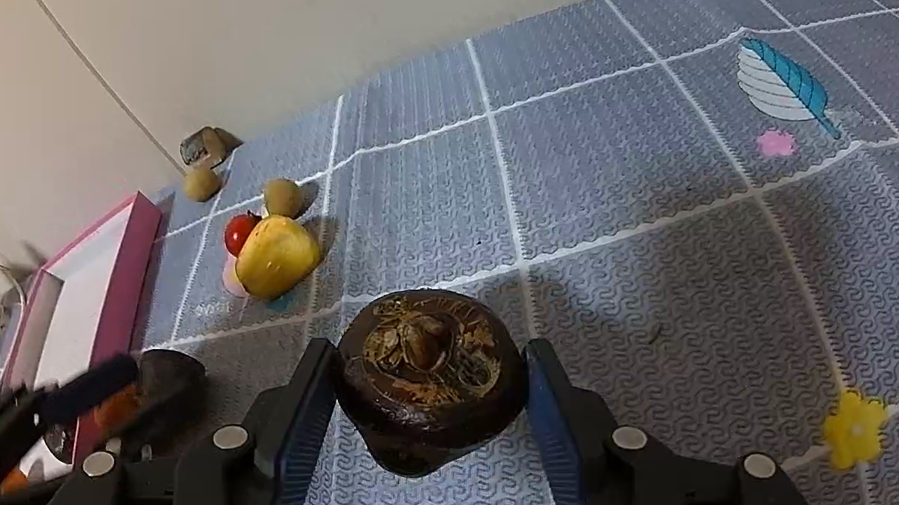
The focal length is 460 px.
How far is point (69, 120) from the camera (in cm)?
33.2
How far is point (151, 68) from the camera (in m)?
0.313
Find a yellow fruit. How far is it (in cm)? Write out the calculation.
Position in the image: (281, 251)
Edge pixels: (250, 233), (298, 282)
Size in the image = sqrt((298 - 250)^2 + (282 - 233)^2) = 69 px
Actual size: about 3.6 cm
Depth = focal length * actual size / size in the image = 460 * 3.6 / 69 = 24.0 cm
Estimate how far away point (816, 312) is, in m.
0.118
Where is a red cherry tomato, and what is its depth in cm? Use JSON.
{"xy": [239, 227], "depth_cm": 24.8}
